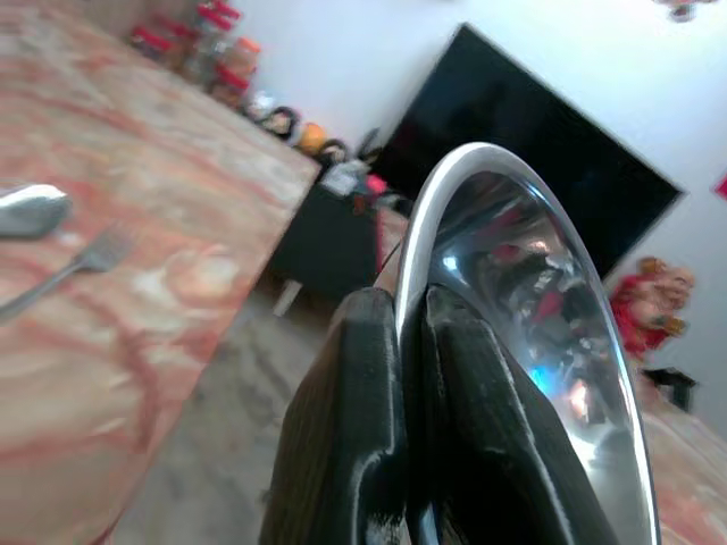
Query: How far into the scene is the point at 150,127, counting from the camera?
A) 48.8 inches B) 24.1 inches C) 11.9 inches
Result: B) 24.1 inches
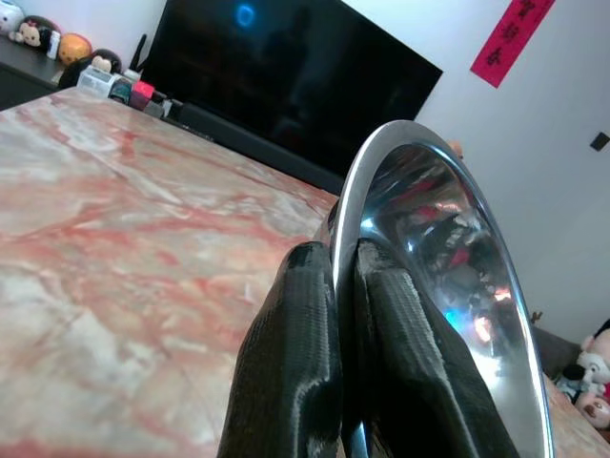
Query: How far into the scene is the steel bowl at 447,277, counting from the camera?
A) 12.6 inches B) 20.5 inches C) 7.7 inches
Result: C) 7.7 inches
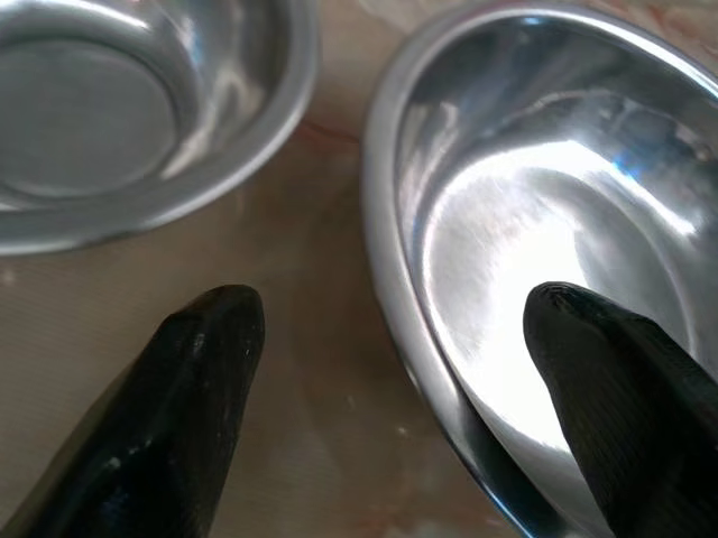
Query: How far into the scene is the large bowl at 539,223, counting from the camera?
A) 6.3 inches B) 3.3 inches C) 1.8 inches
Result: A) 6.3 inches
